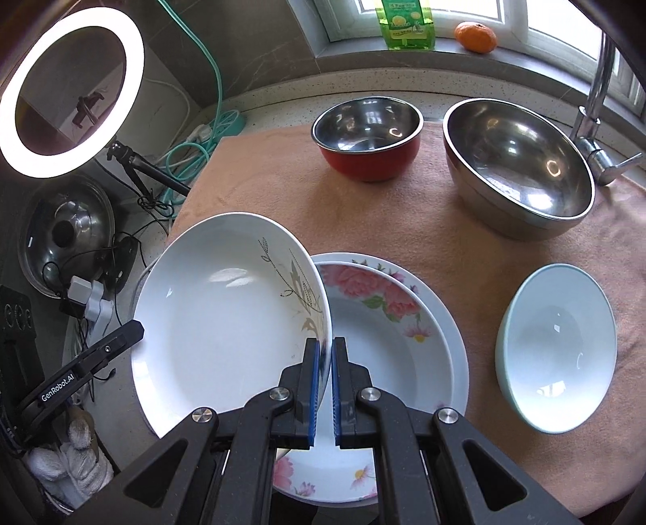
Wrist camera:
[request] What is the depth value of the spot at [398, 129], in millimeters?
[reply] 222 mm
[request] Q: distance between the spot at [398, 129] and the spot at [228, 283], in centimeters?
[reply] 22.7 cm
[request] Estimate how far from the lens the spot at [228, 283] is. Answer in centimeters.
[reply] 18.1 cm
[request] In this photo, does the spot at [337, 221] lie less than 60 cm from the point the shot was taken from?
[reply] Yep
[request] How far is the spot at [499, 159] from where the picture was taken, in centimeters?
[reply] 16.7 cm
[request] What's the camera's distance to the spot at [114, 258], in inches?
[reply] 16.8 in
